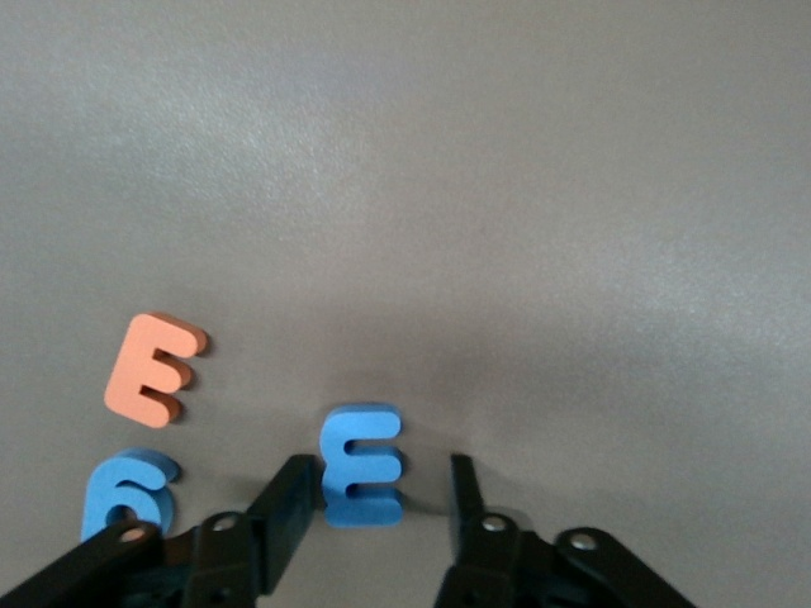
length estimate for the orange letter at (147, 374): 3.3 centimeters
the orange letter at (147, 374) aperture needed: 2.2 centimeters
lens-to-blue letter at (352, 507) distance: 14.9 centimeters
